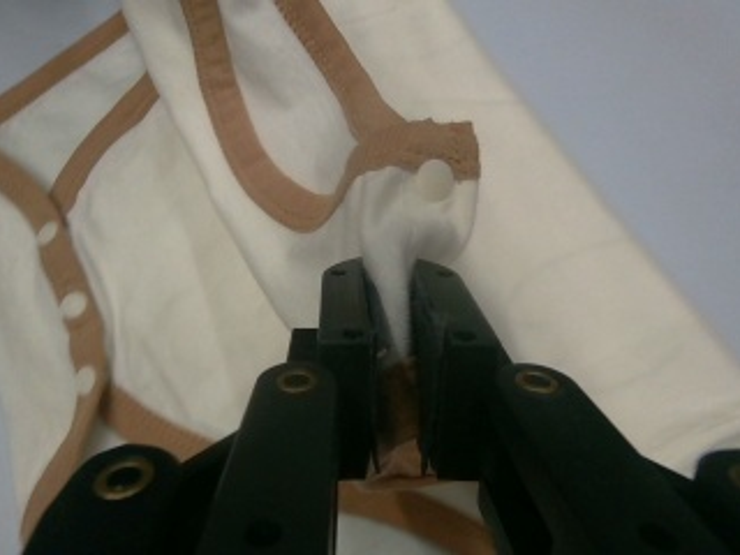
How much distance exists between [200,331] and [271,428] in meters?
0.112

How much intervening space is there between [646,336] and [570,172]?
0.235 feet

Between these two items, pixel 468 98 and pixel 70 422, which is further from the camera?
pixel 468 98

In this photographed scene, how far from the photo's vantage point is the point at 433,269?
0.338ft

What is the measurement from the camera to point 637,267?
19.7cm

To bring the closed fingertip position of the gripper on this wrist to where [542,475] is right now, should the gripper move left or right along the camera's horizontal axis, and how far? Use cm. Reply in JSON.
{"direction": "right", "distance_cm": 1.8}

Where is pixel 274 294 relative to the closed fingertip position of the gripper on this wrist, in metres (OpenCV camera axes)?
(-0.032, -0.001, 0.048)

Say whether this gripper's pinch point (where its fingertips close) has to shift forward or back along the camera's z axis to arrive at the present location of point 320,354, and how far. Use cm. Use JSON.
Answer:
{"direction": "back", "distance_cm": 3.6}

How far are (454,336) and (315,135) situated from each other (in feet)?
0.348

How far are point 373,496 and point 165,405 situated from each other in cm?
6.9

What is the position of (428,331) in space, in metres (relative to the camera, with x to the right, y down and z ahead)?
(0.010, 0.009, 0.085)

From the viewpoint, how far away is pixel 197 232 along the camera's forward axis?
0.587ft

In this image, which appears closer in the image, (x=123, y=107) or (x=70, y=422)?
(x=70, y=422)

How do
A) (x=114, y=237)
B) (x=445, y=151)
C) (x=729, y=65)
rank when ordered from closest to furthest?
(x=445, y=151) → (x=114, y=237) → (x=729, y=65)

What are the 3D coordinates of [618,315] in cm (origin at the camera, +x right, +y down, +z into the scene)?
(8.9, 1.4, 18.7)

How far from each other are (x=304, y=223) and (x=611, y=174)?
0.136 metres

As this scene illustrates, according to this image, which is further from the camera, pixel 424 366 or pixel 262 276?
pixel 262 276

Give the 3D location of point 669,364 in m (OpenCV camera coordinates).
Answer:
(0.104, 0.030, 0.182)

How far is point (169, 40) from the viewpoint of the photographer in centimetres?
17.8

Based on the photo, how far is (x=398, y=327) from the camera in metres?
0.097

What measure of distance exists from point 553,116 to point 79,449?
22.1 centimetres

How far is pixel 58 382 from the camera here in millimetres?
149

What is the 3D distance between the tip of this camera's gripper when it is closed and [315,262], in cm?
4.6

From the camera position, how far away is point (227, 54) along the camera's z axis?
0.172 m

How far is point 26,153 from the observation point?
18.4 cm

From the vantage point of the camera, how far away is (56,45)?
208 millimetres

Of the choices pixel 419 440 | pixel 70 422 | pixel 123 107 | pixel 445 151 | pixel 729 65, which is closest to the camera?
pixel 419 440
